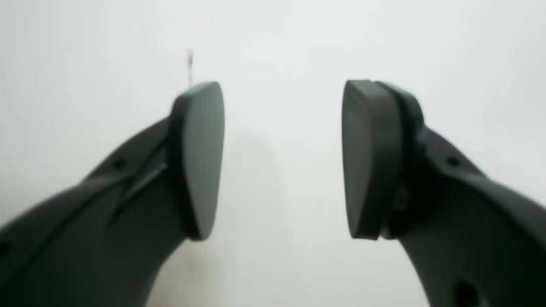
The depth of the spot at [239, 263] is 17.5 centimeters.
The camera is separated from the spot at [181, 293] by 17.5 centimeters.
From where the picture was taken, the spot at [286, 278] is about 17.2 centimeters away.
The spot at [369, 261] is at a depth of 16.9 centimeters.
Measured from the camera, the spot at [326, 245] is 17.4 centimeters away.
